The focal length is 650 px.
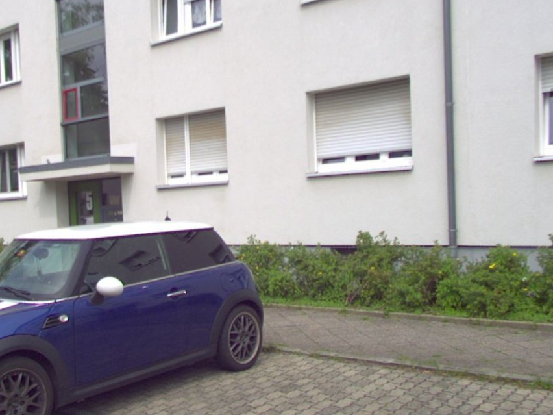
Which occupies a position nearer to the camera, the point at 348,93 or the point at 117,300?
the point at 117,300

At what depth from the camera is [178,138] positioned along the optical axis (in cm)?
1275

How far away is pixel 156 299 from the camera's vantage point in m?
5.09

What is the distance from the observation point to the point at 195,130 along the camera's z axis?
1249 cm

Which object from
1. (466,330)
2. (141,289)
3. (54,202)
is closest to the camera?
(141,289)

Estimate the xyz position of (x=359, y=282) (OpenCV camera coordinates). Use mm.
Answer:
(1107, 999, 9127)

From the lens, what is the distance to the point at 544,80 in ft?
30.7

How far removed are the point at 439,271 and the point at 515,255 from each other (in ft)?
2.99

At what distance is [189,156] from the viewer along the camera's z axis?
12592mm

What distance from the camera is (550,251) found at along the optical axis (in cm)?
915

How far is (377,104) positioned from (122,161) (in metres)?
5.14

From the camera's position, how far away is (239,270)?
6.03m

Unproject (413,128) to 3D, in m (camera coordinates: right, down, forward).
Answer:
(1.97, -1.12, 10.05)

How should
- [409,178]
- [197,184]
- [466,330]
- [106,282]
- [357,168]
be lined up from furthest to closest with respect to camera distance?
[197,184], [357,168], [409,178], [466,330], [106,282]

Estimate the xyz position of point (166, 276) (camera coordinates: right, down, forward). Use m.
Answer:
(-0.93, 0.56, 5.35)

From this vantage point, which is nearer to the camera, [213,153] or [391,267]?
[391,267]

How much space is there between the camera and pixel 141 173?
12.9 metres

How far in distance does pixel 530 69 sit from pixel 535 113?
0.57 metres

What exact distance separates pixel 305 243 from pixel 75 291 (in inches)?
262

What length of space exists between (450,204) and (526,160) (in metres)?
1.12

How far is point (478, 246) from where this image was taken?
961cm

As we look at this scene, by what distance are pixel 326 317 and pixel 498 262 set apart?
2.14 meters

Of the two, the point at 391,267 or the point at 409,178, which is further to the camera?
the point at 409,178
